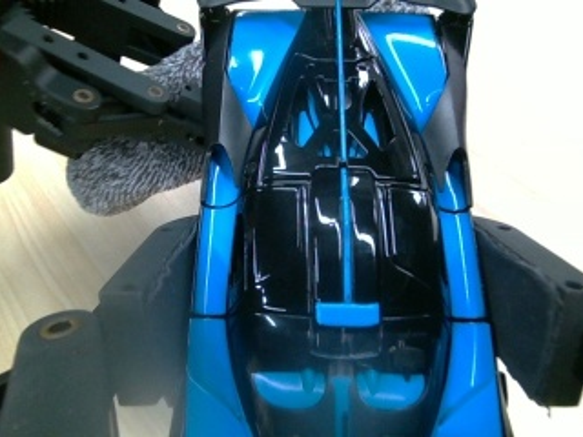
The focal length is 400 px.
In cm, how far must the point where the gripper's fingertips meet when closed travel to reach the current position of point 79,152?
9.0

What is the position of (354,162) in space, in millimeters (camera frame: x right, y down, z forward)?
(13, -11, 82)

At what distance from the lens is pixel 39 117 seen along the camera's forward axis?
0.121 meters

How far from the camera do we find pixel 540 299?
6.7 centimetres

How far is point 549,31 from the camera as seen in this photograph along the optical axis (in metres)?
0.286

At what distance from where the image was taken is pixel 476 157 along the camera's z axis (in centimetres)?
24.0

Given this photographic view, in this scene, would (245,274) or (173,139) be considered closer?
(245,274)

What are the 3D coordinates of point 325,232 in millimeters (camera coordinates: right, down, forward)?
(7, 3, 79)

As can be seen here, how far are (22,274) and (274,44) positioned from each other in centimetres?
23.5

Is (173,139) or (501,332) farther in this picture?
(173,139)

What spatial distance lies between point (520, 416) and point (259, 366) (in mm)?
155

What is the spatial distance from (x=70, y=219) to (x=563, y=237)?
0.962 feet

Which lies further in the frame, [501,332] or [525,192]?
[525,192]

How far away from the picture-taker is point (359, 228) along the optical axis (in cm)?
7.9

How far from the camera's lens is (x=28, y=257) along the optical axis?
0.811ft

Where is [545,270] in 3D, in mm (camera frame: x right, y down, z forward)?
(44, 9, 68)

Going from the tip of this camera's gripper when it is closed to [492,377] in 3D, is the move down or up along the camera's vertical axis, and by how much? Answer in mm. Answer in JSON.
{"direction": "down", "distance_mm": 23}

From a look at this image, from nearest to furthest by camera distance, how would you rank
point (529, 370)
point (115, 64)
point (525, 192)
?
point (529, 370)
point (115, 64)
point (525, 192)

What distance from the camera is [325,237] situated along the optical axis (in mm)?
78

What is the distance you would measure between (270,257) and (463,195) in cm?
4.2

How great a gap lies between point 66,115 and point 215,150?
0.063 meters

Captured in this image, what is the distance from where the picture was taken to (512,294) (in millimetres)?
73

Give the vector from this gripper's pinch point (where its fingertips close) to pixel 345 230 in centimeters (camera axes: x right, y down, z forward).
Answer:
(0.1, -0.4, -3.4)

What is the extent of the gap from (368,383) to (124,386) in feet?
0.141

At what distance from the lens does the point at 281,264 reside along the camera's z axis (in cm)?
7.8

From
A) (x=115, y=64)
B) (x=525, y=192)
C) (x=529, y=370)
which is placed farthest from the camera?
(x=525, y=192)

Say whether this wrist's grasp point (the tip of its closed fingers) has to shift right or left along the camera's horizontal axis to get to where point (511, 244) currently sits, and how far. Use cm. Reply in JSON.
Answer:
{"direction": "right", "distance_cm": 3.3}
